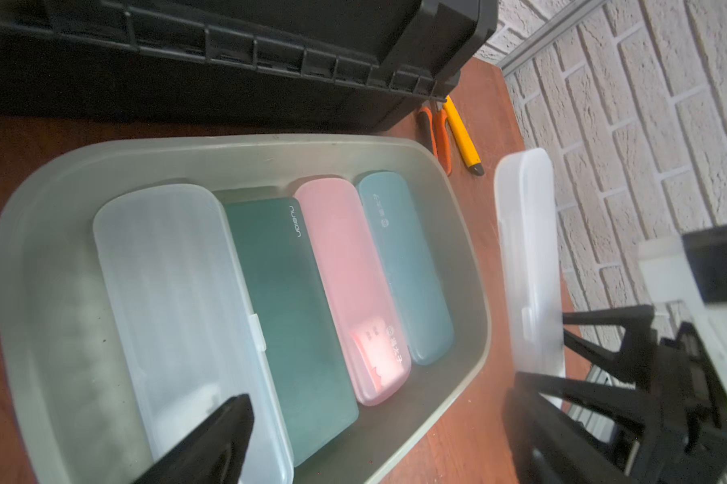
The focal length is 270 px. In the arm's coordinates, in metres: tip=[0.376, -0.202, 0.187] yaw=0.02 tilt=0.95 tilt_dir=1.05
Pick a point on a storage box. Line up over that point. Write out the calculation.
Storage box: at (67, 368)
Where the gripper would land: (272, 370)
Error right in the image ≈ -0.104 m
Error up in the image ≈ 0.009 m
Image right, in the arm's axes = (cos(yaw), sin(yaw)) = (cos(0.02), sin(0.02)) = (1.000, 0.020)
Image up, in the arm's axes = (-sin(yaw), cos(yaw)) = (-0.020, 1.000)
Move = error right × image right + error up × image up = -0.104 × (1.000, 0.020) + 0.009 × (-0.020, 1.000) = (-0.104, 0.007) m
Goal = tip + move = (0.376, -0.202) + (-0.104, 0.007) = (0.272, -0.195) m
Length of the move = √((-0.104)² + 0.007²) = 0.104 m
Lined up before the move (within 0.02 m)? 0.104 ≥ 0.02, so no
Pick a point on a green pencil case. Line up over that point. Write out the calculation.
Green pencil case: at (312, 380)
Where the gripper would land: (272, 370)
Error right in the image ≈ 0.034 m
Error up in the image ≈ -0.010 m
Image right, in the arm's axes = (cos(yaw), sin(yaw)) = (cos(0.02), sin(0.02)) = (1.000, 0.020)
Image up, in the arm's axes = (-sin(yaw), cos(yaw)) = (-0.020, 1.000)
Move = error right × image right + error up × image up = 0.034 × (1.000, 0.020) + (-0.010) × (-0.020, 1.000) = (0.034, -0.009) m
Goal = tip + move = (0.376, -0.202) + (0.034, -0.009) = (0.410, -0.211) m
Length of the move = √(0.034² + (-0.009)²) = 0.035 m
Lined up before the move (within 0.02 m)? 0.035 ≥ 0.02, so no
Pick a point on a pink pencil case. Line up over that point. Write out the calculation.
Pink pencil case: at (371, 336)
Where the gripper would land: (272, 370)
Error right in the image ≈ 0.100 m
Error up in the image ≈ 0.023 m
Image right, in the arm's axes = (cos(yaw), sin(yaw)) = (cos(0.02), sin(0.02)) = (1.000, 0.020)
Image up, in the arm's axes = (-sin(yaw), cos(yaw)) = (-0.020, 1.000)
Move = error right × image right + error up × image up = 0.100 × (1.000, 0.020) + 0.023 × (-0.020, 1.000) = (0.100, 0.025) m
Goal = tip + move = (0.376, -0.202) + (0.100, 0.025) = (0.476, -0.177) m
Length of the move = √(0.100² + 0.025²) = 0.103 m
Lined up before the move (within 0.02 m)? 0.103 ≥ 0.02, so no
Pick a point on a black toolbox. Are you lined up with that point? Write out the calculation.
Black toolbox: at (287, 64)
Where the gripper would land: (272, 370)
Error right in the image ≈ -0.030 m (measured parallel to the ground, though from here the point appears right of the landing spot)
Error up in the image ≈ 0.188 m
Image right, in the arm's axes = (cos(yaw), sin(yaw)) = (cos(0.02), sin(0.02)) = (1.000, 0.020)
Image up, in the arm's axes = (-sin(yaw), cos(yaw)) = (-0.020, 1.000)
Move = error right × image right + error up × image up = -0.030 × (1.000, 0.020) + 0.188 × (-0.020, 1.000) = (-0.034, 0.187) m
Goal = tip + move = (0.376, -0.202) + (-0.034, 0.187) = (0.342, -0.015) m
Length of the move = √((-0.034)² + 0.187²) = 0.190 m
Lined up (within 0.02 m)? 0.190 ≥ 0.02, so no
